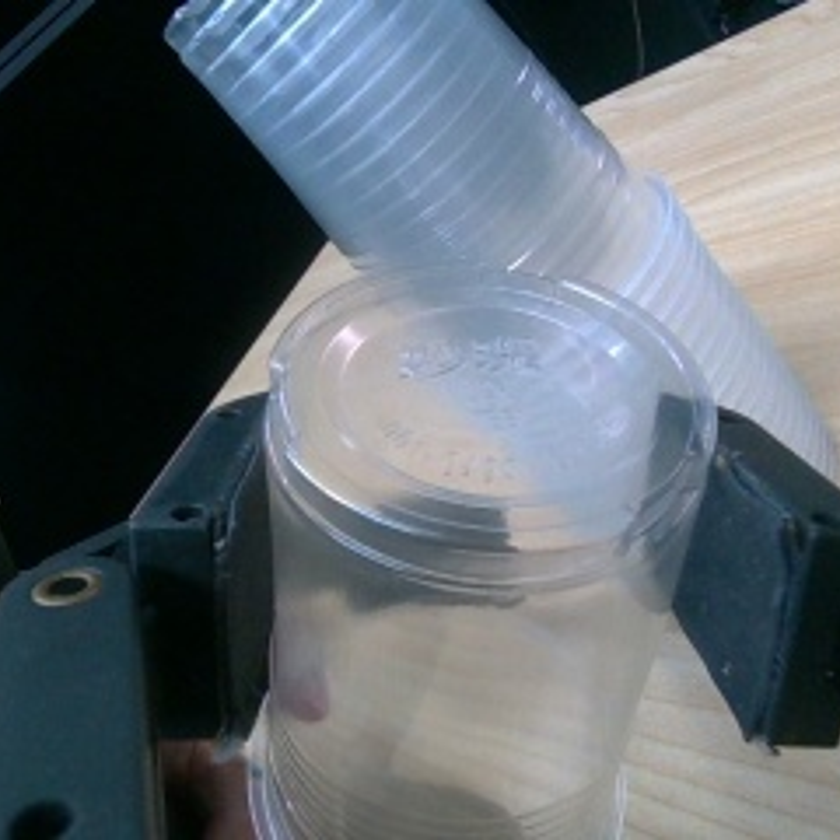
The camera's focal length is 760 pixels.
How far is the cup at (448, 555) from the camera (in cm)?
8.8
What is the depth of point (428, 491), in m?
0.080
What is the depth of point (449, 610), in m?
0.081
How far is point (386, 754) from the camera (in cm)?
9.5
